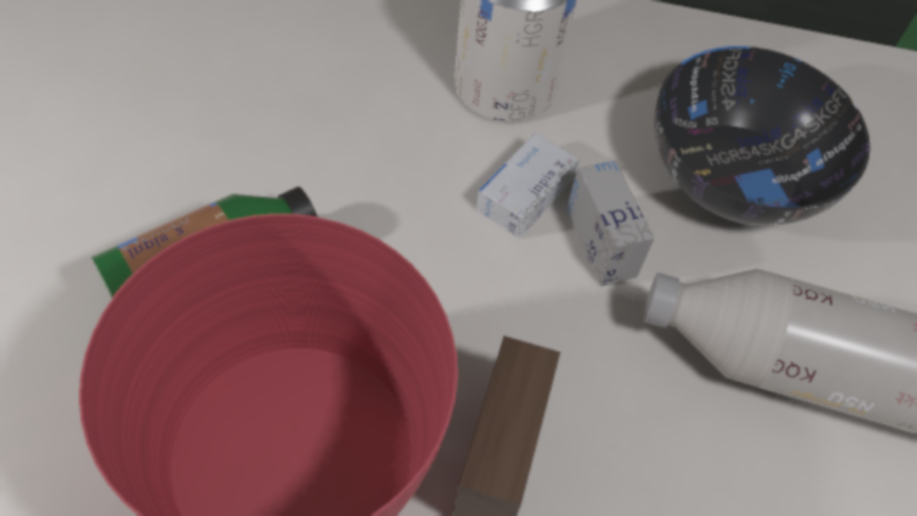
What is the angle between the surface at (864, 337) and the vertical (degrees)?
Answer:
Approx. 76°
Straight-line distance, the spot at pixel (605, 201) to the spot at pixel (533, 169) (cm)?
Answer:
Approx. 6 cm
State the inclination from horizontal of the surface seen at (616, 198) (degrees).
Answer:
Approx. 0°
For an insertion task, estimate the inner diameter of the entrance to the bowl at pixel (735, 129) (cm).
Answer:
Approx. 13 cm
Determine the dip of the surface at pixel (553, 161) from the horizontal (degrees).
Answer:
Approx. 0°
